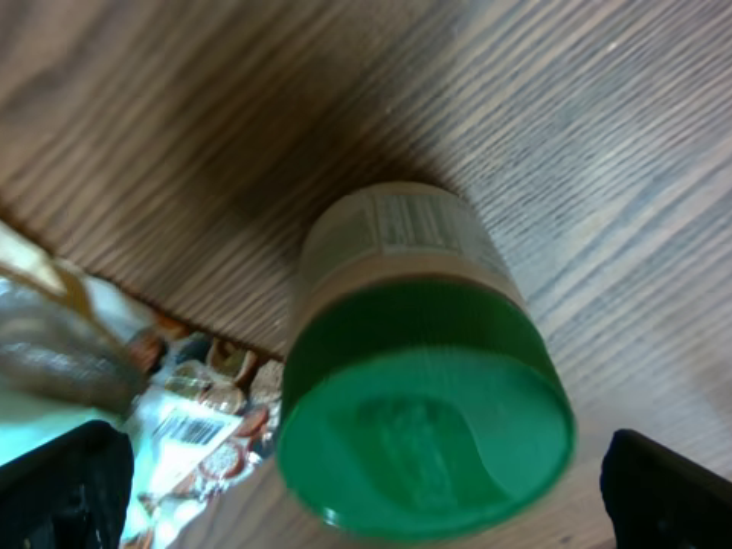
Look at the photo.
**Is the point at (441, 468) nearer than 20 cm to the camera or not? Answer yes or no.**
Yes

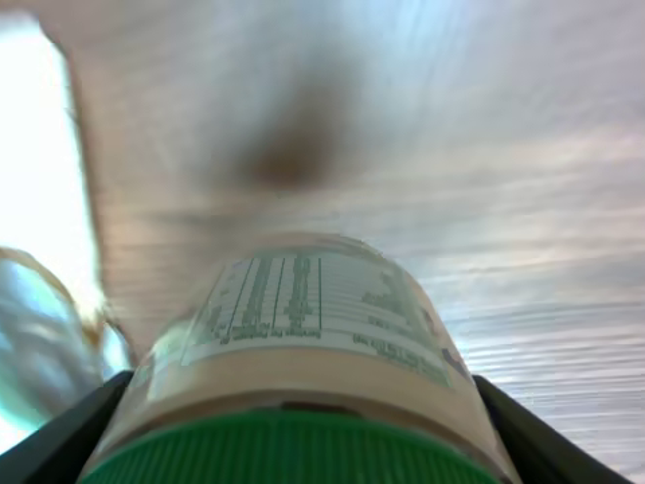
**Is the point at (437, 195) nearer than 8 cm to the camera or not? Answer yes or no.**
No

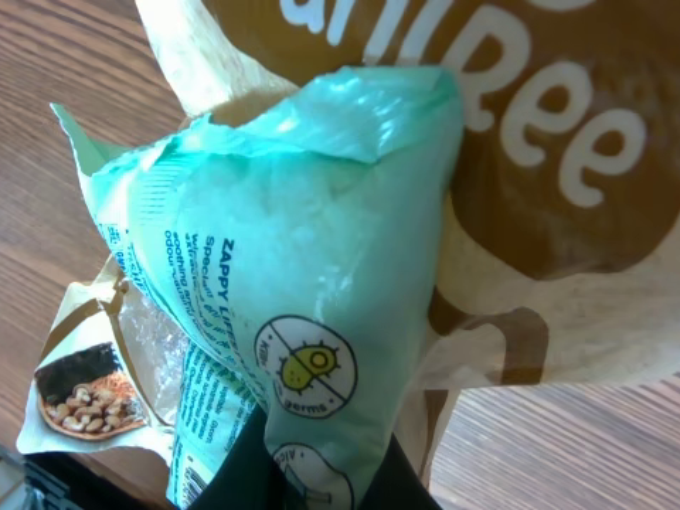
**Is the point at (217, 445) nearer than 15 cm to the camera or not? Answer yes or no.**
Yes

